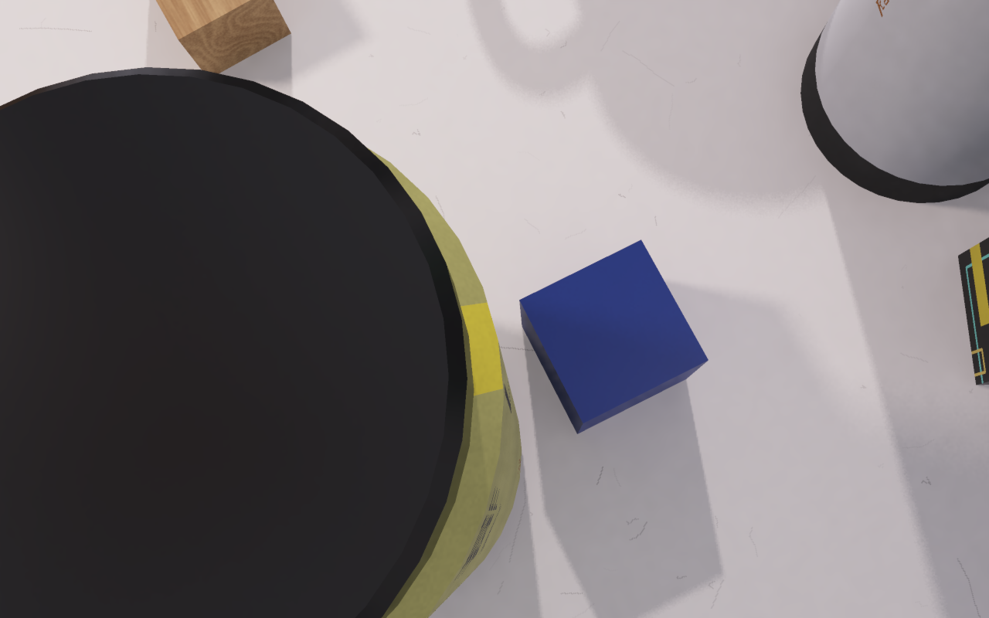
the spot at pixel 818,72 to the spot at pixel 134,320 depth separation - 5.7 inches
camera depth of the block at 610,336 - 8.8 inches
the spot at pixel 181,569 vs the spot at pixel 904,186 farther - The spot at pixel 904,186
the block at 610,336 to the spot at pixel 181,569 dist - 5.5 inches
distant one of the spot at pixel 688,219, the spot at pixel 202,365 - The spot at pixel 688,219
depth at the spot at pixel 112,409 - 4.1 inches
